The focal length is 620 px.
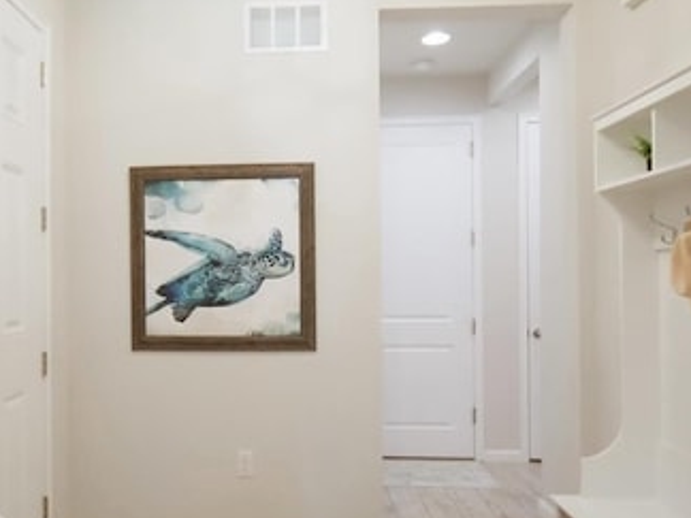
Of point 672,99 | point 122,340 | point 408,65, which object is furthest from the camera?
point 408,65

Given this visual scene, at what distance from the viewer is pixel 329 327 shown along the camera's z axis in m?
2.76

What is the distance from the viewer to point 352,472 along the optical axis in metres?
2.74

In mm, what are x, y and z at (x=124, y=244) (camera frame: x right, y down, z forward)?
(-1020, -69, 2721)

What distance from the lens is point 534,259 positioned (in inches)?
176

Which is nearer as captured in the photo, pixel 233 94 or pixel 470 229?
pixel 233 94

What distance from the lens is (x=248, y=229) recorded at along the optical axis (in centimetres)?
274

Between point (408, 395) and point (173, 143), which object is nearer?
point (173, 143)

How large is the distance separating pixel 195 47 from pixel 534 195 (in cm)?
266

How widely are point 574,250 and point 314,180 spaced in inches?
47.5

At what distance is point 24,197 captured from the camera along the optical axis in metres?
2.27

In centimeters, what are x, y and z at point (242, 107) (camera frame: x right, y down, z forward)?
(-48, -69, 277)

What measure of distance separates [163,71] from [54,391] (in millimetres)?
1514

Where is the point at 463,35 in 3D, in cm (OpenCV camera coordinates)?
(68, -132, 380)

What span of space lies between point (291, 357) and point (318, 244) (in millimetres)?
524

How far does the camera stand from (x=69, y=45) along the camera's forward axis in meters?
2.73

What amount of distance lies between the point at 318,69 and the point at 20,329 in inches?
66.3

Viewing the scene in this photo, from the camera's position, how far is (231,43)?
9.10ft

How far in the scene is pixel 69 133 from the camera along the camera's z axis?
2712mm

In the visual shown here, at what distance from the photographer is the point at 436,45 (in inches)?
154

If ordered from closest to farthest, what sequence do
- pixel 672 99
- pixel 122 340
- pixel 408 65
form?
pixel 672 99
pixel 122 340
pixel 408 65

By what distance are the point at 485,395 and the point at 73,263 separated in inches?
119

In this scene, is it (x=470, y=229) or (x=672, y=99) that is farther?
(x=470, y=229)
